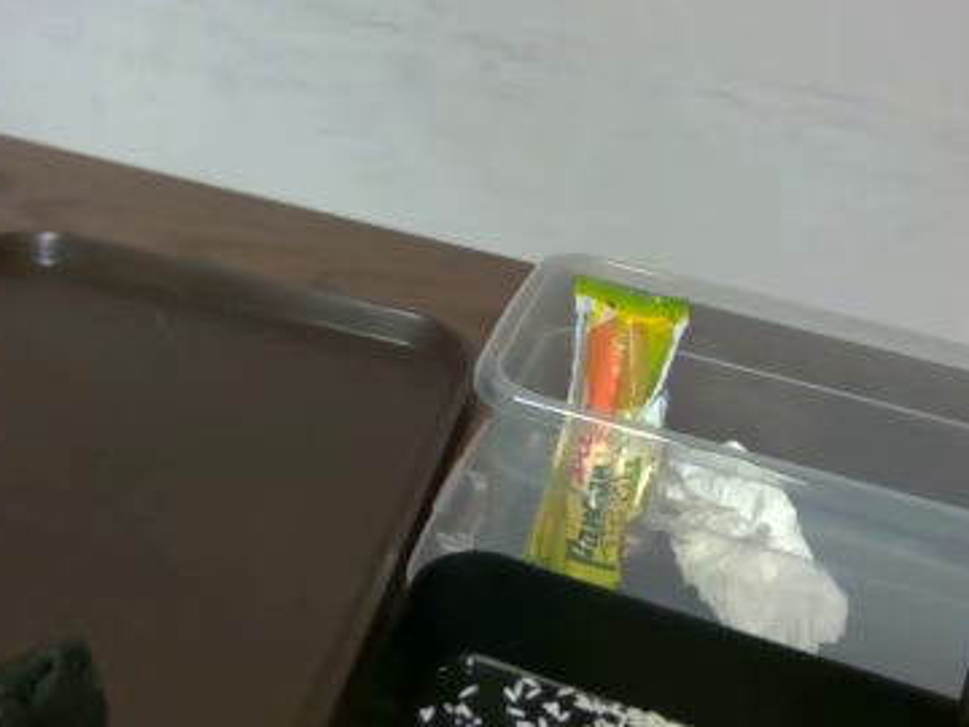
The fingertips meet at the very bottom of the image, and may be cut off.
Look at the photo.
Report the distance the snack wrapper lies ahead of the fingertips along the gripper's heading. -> Around 0.258 m forward.
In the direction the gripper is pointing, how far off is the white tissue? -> That'd be 0.201 m.
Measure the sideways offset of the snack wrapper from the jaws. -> 0.046 m to the right, approximately.
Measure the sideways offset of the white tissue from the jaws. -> Close to 0.086 m to the right.
